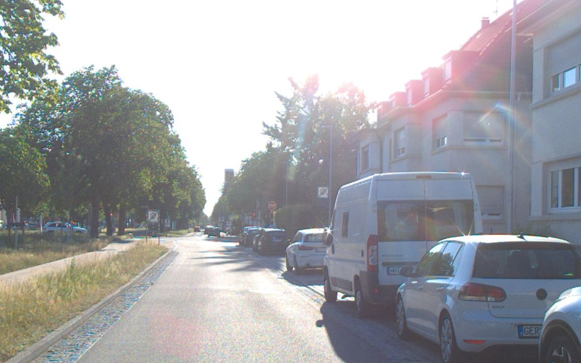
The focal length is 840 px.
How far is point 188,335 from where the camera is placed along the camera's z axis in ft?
36.9

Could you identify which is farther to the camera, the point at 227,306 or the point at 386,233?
the point at 227,306

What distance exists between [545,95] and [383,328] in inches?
513

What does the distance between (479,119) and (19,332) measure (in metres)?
29.0

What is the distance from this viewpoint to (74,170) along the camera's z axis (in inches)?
1863

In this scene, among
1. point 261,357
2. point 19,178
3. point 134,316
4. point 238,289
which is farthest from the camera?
point 19,178

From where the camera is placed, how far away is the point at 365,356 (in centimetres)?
989

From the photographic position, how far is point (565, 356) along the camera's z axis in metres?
7.01

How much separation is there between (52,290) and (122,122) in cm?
3990

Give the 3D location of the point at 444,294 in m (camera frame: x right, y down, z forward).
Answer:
(1.80, 1.26, 9.91)

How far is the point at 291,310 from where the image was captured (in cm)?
1540

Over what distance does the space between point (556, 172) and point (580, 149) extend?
2.30 m

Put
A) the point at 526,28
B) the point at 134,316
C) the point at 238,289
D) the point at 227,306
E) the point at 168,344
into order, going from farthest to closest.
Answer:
the point at 526,28
the point at 238,289
the point at 227,306
the point at 134,316
the point at 168,344

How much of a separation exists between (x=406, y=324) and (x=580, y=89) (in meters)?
11.8

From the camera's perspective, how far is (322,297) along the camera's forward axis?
747 inches

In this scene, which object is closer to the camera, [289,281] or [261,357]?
[261,357]

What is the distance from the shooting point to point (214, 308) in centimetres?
1533

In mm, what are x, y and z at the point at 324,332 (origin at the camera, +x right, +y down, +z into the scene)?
(496, 2094, 12139)

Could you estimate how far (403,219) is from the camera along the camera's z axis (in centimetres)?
1452

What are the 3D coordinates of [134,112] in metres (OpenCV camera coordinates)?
(-11.04, -4.64, 58.79)

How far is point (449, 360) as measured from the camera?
9643 millimetres

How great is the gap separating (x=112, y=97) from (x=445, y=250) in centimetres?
4669
